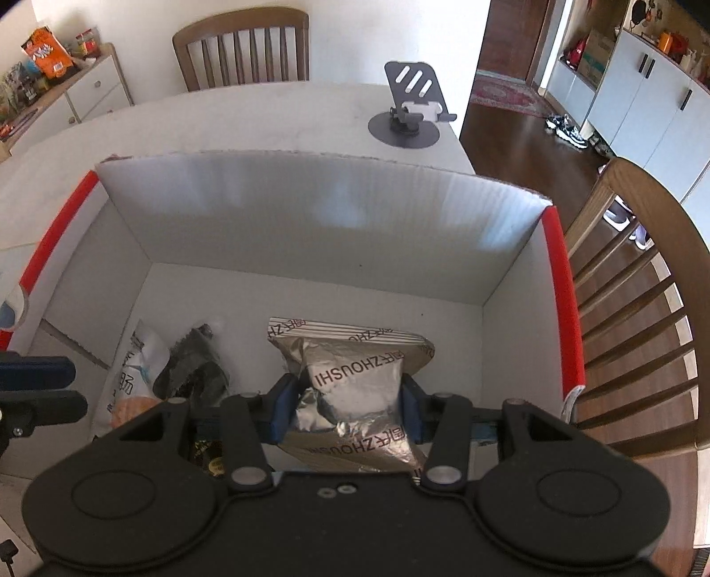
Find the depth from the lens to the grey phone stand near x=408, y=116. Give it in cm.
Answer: 28 centimeters.
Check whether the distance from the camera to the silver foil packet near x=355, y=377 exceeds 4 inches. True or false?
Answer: True.
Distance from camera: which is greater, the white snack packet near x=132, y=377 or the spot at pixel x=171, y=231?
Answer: The spot at pixel x=171, y=231.
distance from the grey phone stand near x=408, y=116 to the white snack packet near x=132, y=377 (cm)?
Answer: 32 centimeters.
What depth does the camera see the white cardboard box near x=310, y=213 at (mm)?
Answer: 182 millimeters.
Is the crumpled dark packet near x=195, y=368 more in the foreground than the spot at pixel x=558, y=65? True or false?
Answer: True.
